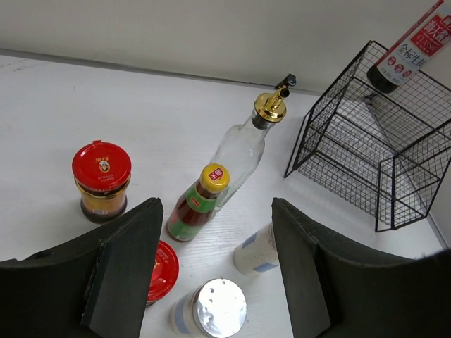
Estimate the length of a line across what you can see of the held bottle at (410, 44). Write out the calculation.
Actual size: about 6.0 cm
Edges: (402, 36), (427, 61)
Apparent size = sqrt((427 - 402)^2 + (61 - 36)^2) = 35 px
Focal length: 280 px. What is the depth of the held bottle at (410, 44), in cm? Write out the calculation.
Depth = focal length * actual size / apparent size = 280 * 6.0 / 35 = 48.0 cm
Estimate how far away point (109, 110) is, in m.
0.52
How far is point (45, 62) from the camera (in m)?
0.52
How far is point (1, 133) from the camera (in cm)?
43.2
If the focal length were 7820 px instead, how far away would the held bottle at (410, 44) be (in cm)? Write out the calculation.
Depth = focal length * actual size / apparent size = 7820 * 6.0 / 35 = 1340.6 cm
